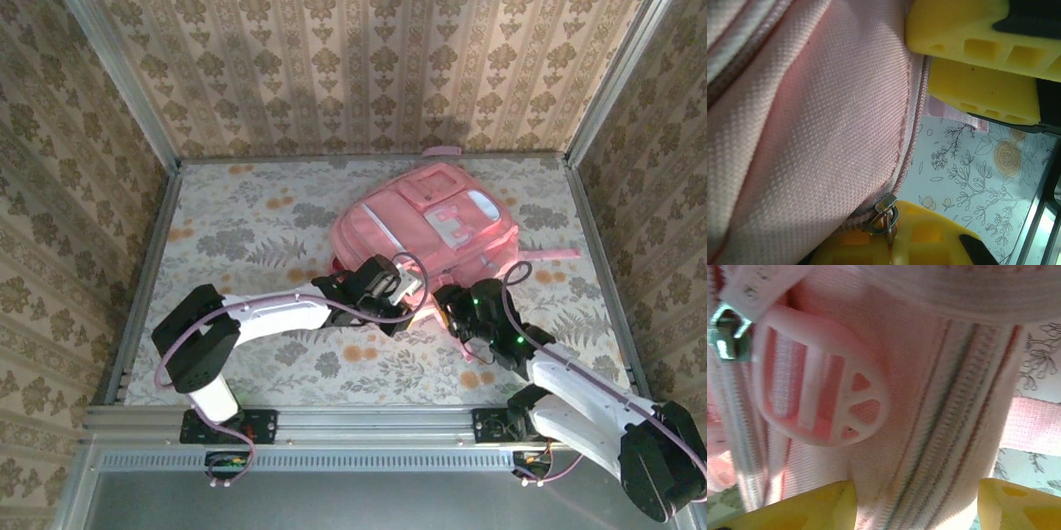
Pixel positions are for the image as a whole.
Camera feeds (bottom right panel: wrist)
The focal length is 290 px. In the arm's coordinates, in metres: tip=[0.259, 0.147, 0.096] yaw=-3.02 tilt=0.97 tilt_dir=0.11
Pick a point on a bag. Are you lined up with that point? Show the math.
Bag: pixel (934, 427)
Where the gripper would land if it went straight down: (917, 492)
Gap right in the picture ≈ 0.005 m
Gap up in the picture ≈ 0.028 m
Picture right, in the arm's axes = (cos(yaw), sin(yaw)) = (cos(-3.02), sin(-3.02)) = (-0.993, -0.121)
Picture up, in the arm's axes = (-sin(yaw), cos(yaw)) = (0.121, -0.993)
Move = gap right × picture right + gap up × picture up = 0.005 × (-0.993, -0.121) + 0.028 × (0.121, -0.993) = (-0.002, -0.028) m
New position = tip + move = (0.259, 0.147) + (-0.002, -0.028) = (0.257, 0.119) m
Length of the move = √((-0.002)² + (-0.028)²) = 0.028 m
Lined up (within 0.02 m)? 0.028 ≥ 0.02, so no
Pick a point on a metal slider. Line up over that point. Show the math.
Metal slider: pixel (726, 337)
Where the gripper would land if it went straight down: (917, 492)
Gap right in the picture ≈ -0.029 m
Gap up in the picture ≈ 0.051 m
Picture right, in the arm's axes = (cos(yaw), sin(yaw)) = (cos(-3.02), sin(-3.02)) = (-0.993, -0.121)
Picture up, in the arm's axes = (-sin(yaw), cos(yaw)) = (0.121, -0.993)
Move = gap right × picture right + gap up × picture up = -0.029 × (-0.993, -0.121) + 0.051 × (0.121, -0.993) = (0.035, -0.047) m
New position = tip + move = (0.259, 0.147) + (0.035, -0.047) = (0.294, 0.100) m
Length of the move = √(0.035² + (-0.047)²) = 0.059 m
Lined up before the move (within 0.02 m)? 0.059 ≥ 0.02, so no
